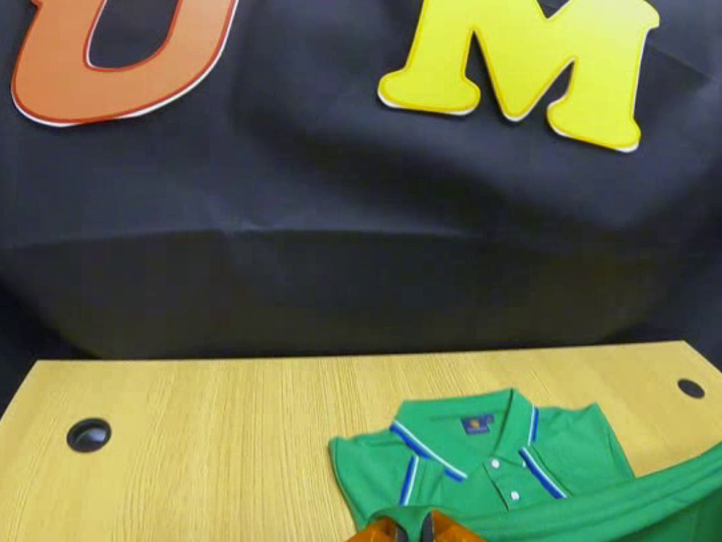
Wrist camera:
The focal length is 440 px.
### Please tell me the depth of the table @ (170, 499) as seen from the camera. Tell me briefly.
Approximately 29.4 cm.

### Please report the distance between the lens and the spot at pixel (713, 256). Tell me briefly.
53.8 cm.

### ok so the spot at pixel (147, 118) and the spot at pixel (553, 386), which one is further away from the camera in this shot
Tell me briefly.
The spot at pixel (553, 386), I'd say.

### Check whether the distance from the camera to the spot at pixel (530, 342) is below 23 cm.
no

